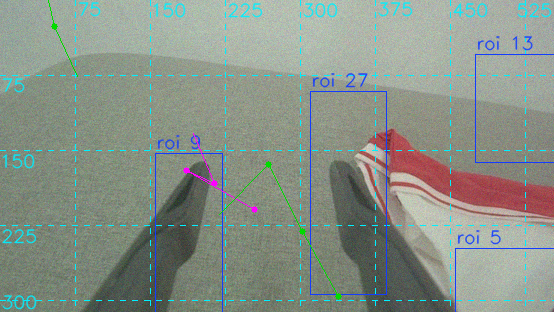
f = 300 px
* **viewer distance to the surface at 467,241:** 234 millimetres
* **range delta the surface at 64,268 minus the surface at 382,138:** -139 millimetres
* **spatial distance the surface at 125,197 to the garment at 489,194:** 303 millimetres
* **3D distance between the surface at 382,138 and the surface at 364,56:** 373 millimetres
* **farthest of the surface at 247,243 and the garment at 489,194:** the garment at 489,194
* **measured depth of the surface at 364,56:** 625 millimetres
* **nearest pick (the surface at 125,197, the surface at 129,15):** the surface at 125,197
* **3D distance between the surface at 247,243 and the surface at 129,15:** 580 millimetres
